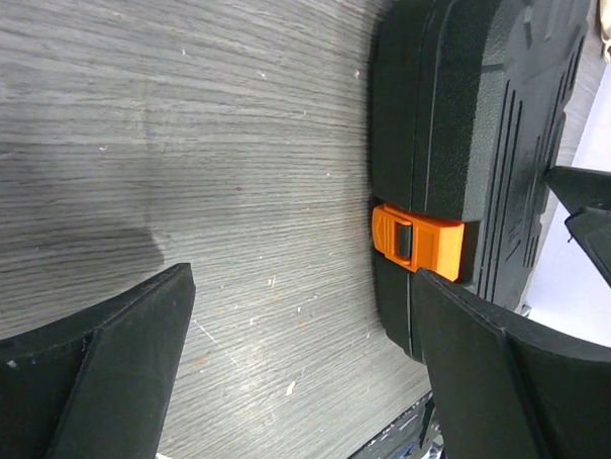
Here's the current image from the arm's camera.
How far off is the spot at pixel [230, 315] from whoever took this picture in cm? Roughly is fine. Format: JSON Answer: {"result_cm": 19}
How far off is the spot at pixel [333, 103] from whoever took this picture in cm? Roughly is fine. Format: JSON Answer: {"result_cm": 19}
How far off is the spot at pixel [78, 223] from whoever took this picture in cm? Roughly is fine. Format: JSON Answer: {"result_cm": 13}
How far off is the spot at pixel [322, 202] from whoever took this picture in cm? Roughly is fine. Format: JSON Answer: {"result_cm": 21}
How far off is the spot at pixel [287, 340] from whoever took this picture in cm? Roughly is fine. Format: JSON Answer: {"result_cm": 23}
